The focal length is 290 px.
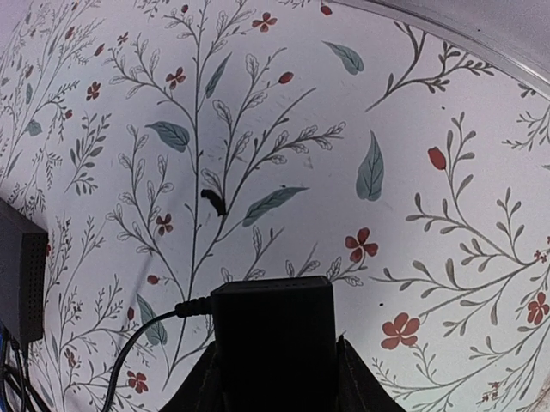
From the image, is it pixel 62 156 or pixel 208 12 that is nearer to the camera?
pixel 208 12

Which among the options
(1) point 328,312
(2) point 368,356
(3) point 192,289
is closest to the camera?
(1) point 328,312

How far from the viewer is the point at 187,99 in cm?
15.5

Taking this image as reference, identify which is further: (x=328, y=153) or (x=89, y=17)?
(x=89, y=17)

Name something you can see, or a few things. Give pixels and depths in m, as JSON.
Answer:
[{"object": "boxy black power adapter", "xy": [272, 330], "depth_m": 0.074}]

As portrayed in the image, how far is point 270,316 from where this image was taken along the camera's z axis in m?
0.07

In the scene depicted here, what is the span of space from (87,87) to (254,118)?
5.83 inches

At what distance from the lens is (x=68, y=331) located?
171 mm

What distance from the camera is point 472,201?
0.12 m

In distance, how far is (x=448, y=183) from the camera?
11.8cm

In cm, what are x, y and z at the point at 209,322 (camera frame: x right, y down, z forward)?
(-3.5, 6.2, 14.2)

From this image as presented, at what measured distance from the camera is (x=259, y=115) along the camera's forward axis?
14.3 cm

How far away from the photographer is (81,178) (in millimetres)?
174

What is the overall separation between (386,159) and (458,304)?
77mm

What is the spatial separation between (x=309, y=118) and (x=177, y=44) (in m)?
0.10

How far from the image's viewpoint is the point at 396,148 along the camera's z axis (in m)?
0.13

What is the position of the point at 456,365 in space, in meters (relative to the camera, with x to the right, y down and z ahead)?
(0.088, 0.079, 0.109)

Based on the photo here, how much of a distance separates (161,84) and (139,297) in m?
0.13
